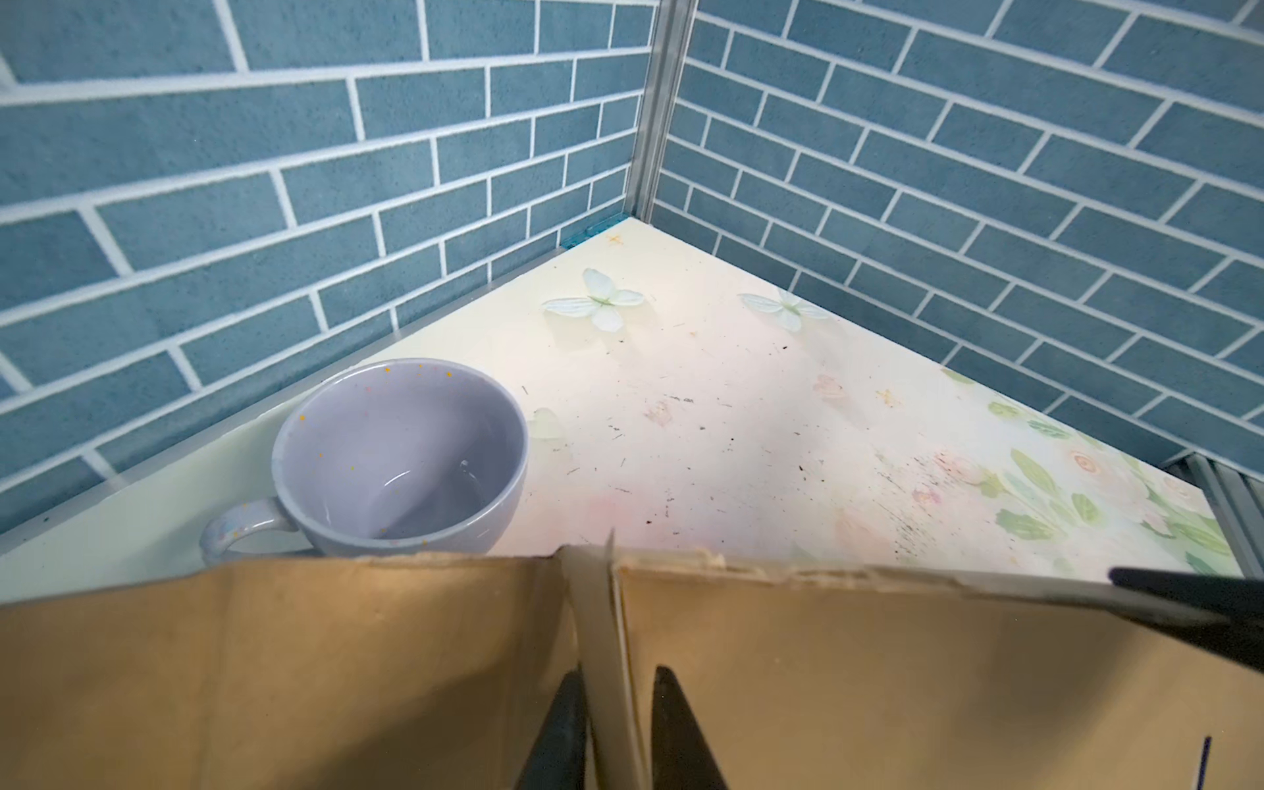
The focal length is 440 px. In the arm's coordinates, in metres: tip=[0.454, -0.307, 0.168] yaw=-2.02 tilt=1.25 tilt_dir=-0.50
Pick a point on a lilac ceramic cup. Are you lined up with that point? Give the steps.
Lilac ceramic cup: pixel (401, 448)
Spot straight below the gripper: (561, 789)
Offset right in the picture ~ -0.118 m
Offset up in the picture ~ 0.157 m
Picture right, in the arm's axes = (cos(yaw), sin(yaw)) = (cos(-2.02), sin(-2.02)) = (-0.434, -0.901)
Picture up, in the arm's axes = (-sin(yaw), cos(yaw)) = (0.901, -0.434)
Move = offset right * picture right + offset up * picture up = -0.118 * (-0.434, -0.901) + 0.157 * (0.901, -0.434) = (0.193, 0.038) m
Target = tip + move = (0.454, -0.307) + (0.193, 0.038) = (0.647, -0.269) m
Distance to move = sqrt(0.193**2 + 0.038**2) = 0.197 m
Lined up (within 0.02 m)? 0.197 >= 0.02, so no
